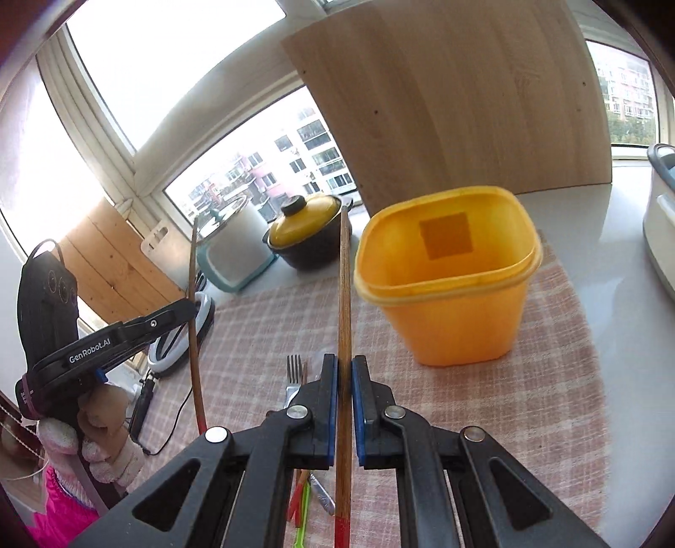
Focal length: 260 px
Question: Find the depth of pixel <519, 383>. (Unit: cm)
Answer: about 20 cm

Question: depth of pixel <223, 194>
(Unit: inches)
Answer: about 26 in

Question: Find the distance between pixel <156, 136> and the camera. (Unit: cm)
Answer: about 46 cm

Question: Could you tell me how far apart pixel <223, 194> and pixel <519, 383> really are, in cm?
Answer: about 79 cm

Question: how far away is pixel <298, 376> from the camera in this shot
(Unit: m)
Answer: about 0.33 m

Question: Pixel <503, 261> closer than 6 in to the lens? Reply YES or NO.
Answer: NO

